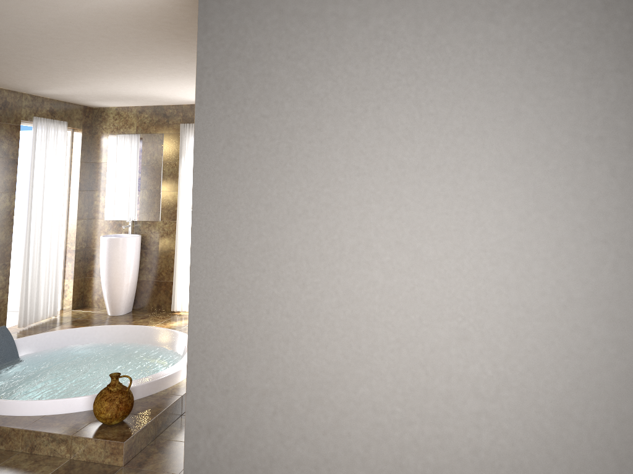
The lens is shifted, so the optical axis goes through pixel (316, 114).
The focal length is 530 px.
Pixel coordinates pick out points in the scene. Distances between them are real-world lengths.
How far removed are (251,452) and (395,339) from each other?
0.76 m

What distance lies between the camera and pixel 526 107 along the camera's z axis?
207 centimetres

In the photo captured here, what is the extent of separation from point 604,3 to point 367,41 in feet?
3.03

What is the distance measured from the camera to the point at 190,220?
6.43 metres

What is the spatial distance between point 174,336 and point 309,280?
3160 millimetres

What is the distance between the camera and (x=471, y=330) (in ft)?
6.63

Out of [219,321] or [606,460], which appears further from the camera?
[219,321]

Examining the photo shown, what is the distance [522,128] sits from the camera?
6.78 feet

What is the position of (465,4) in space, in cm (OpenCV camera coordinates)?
(61, -45, 218)

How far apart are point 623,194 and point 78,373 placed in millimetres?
4026

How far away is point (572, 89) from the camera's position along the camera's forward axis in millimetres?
2042

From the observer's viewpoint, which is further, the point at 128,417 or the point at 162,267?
the point at 162,267

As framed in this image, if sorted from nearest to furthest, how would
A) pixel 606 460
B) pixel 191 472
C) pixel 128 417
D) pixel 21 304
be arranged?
pixel 606 460 → pixel 191 472 → pixel 128 417 → pixel 21 304

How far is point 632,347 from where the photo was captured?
6.20 feet

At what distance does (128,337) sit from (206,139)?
3.44m

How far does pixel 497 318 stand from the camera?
2006mm

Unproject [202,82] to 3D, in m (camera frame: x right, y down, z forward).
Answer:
(-0.51, -0.14, 2.41)

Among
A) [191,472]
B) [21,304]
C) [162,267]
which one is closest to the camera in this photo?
[191,472]

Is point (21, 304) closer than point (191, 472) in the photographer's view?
No

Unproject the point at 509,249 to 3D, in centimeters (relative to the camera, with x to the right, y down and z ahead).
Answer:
(73, 51, 202)

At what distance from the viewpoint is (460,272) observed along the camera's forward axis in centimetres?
206

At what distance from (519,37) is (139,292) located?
582cm

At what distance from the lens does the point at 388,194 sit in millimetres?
2155
